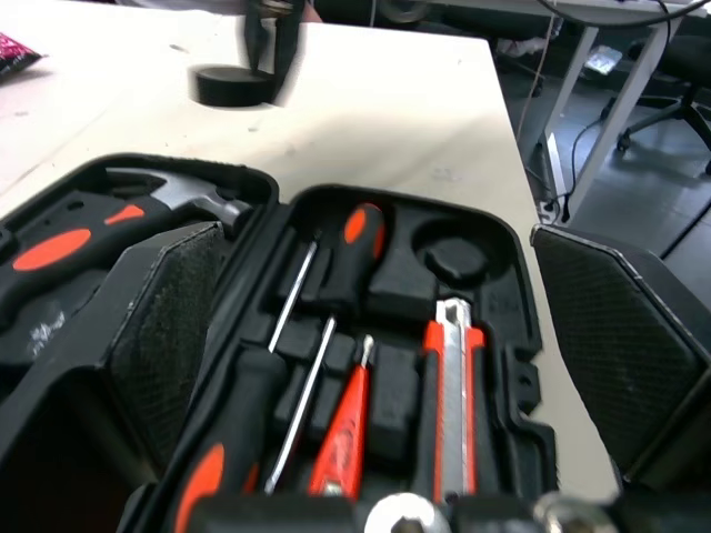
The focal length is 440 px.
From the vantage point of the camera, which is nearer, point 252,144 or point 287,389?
point 287,389

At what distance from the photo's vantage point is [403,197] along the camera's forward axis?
262mm

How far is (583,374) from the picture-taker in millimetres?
78

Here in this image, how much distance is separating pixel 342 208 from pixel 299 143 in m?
0.123

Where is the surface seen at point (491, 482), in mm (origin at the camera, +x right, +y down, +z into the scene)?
(48, 77, 155)

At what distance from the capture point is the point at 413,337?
0.216m

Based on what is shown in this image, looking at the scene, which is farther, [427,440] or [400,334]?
[400,334]

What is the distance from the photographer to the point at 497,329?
20.2cm

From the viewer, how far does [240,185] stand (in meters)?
0.276

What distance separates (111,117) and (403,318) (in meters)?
0.339

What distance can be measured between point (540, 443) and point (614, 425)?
4.19 inches

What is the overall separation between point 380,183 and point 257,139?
0.380 ft

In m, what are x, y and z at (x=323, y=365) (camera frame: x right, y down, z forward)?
(-0.014, 0.043, 0.188)

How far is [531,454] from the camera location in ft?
0.531

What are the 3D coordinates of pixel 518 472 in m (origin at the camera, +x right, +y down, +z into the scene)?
(0.058, 0.074, 0.156)

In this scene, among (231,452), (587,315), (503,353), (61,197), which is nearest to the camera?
(587,315)

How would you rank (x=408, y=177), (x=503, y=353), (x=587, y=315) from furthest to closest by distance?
(x=408, y=177), (x=503, y=353), (x=587, y=315)

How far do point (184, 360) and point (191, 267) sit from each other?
0.017m

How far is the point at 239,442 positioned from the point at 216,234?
9.5 cm

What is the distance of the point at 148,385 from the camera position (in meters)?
0.062

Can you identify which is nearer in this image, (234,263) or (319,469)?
(319,469)

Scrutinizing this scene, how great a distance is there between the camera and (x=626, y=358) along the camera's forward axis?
0.067m

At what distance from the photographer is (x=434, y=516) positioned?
54mm
